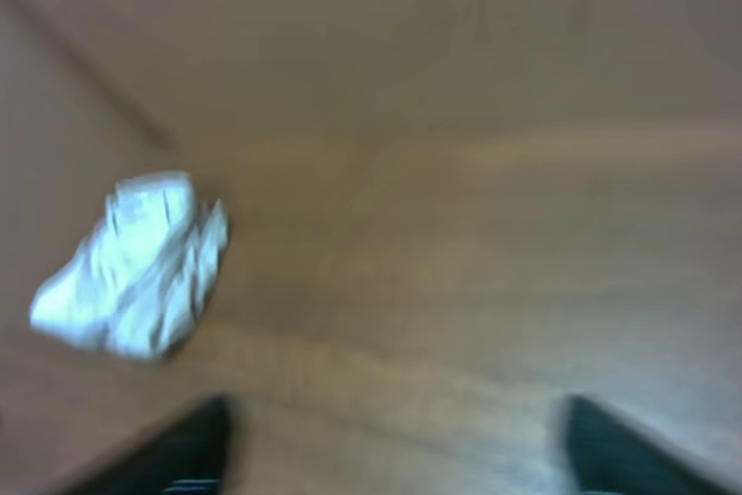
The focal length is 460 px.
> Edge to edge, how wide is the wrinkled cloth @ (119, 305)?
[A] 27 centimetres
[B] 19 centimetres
A
